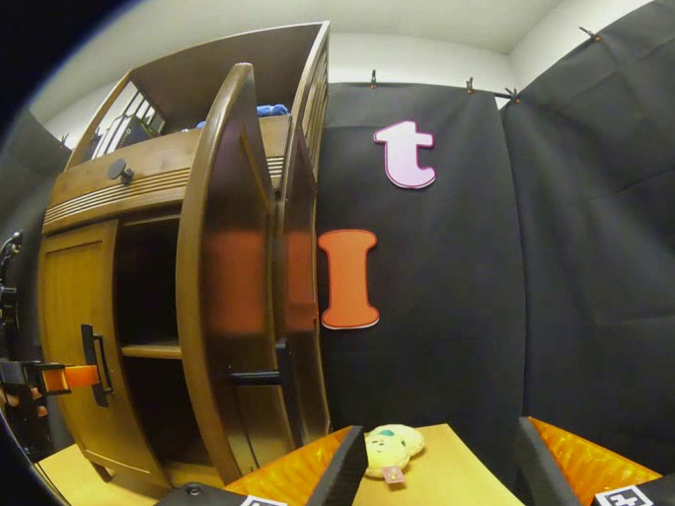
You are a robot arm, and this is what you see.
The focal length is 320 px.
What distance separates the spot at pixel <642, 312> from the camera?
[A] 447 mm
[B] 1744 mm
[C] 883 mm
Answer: [A]
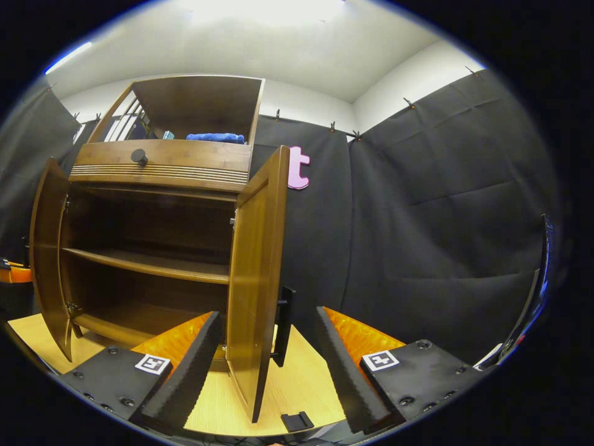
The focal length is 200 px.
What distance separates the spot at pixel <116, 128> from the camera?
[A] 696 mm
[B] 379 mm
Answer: [B]
